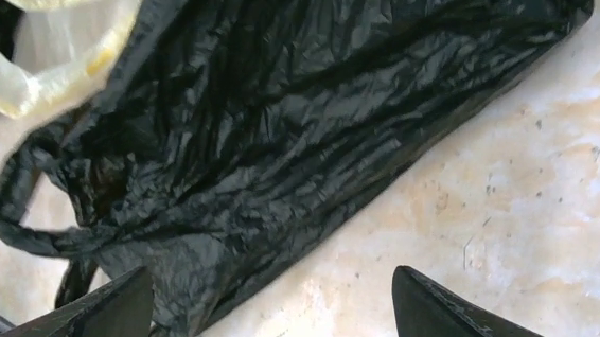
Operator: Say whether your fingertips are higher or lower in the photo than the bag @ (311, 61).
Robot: The fingertips are lower in the photo.
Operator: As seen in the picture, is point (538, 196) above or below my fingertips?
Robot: Point (538, 196) appears above the fingertips in the picture.
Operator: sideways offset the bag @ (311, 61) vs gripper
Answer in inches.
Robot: 0.7 in right, approximately.
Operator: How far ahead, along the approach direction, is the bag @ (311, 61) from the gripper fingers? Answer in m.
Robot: Roughly 0.128 m ahead of the tips.
